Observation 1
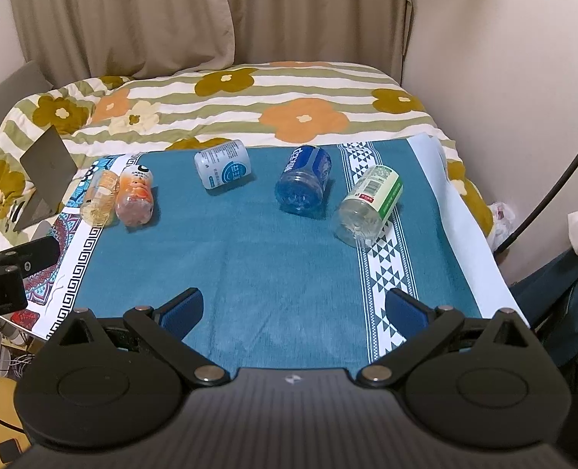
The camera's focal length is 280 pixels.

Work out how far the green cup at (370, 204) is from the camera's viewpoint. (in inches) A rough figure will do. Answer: about 13 inches
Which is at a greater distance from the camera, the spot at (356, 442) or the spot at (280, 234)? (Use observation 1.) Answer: the spot at (280, 234)
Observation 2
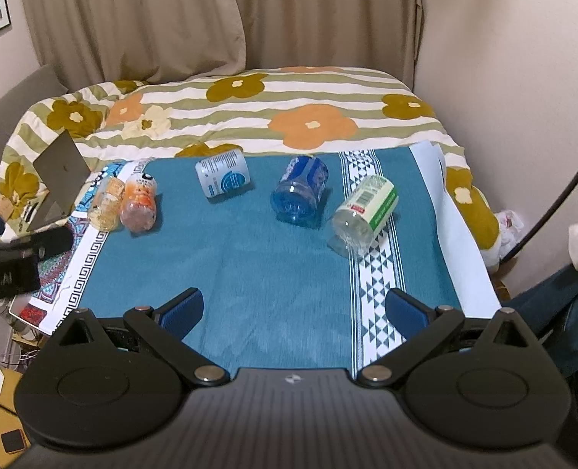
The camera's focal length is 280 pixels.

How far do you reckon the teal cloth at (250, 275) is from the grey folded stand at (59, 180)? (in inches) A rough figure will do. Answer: about 31 inches
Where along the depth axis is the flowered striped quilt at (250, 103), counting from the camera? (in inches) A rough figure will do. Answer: about 40 inches
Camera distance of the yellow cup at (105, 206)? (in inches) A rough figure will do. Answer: about 16 inches
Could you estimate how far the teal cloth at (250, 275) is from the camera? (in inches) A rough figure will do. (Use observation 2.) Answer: about 14 inches
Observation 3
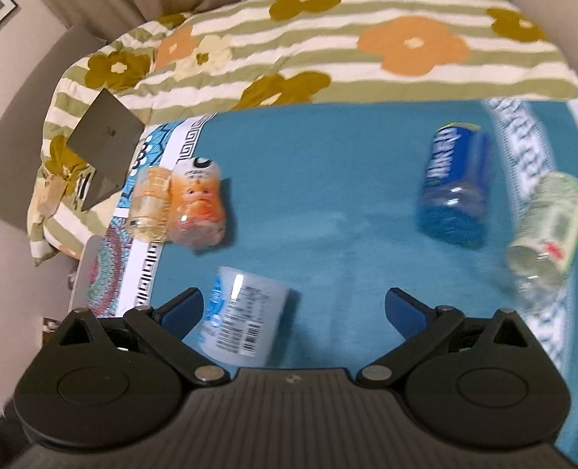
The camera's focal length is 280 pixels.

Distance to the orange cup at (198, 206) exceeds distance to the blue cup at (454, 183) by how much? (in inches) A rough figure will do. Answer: about 3 inches
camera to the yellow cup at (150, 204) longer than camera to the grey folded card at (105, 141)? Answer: no
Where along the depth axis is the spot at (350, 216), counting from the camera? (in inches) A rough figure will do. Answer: about 11 inches
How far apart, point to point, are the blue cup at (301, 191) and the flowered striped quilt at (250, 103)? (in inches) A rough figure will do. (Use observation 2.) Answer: about 32 inches
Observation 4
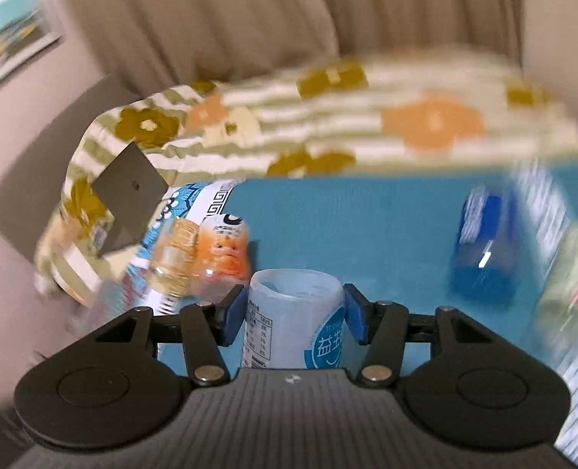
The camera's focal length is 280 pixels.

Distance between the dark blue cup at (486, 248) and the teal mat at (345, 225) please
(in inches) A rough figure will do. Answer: about 6 inches
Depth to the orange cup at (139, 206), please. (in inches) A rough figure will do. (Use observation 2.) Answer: about 15 inches
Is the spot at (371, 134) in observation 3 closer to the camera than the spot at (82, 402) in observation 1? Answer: no
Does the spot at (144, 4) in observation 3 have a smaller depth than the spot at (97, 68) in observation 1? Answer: yes
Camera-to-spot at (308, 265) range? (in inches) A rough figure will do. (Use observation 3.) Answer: about 11 inches
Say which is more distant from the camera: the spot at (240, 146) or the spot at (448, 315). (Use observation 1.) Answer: the spot at (240, 146)
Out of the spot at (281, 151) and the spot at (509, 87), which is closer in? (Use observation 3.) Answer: the spot at (281, 151)
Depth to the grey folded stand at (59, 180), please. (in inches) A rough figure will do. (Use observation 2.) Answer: about 27 inches
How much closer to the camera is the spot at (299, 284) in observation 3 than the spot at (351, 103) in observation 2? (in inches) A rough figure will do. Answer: 29 inches
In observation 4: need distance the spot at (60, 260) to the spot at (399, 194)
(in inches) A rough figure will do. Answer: about 45 inches
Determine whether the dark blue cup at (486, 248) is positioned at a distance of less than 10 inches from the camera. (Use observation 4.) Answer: yes
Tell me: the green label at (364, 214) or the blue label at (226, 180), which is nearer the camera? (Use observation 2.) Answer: the green label
